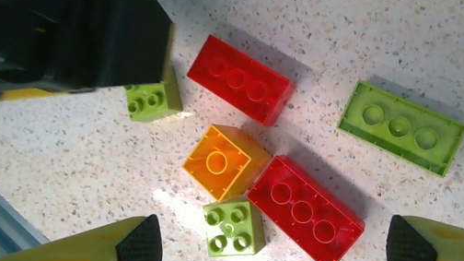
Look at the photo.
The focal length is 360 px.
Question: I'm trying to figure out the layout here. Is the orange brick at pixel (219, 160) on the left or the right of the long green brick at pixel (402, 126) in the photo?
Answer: left

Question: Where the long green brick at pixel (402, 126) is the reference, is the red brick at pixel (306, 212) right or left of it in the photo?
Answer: left

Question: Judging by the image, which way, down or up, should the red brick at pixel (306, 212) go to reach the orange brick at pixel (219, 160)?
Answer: up

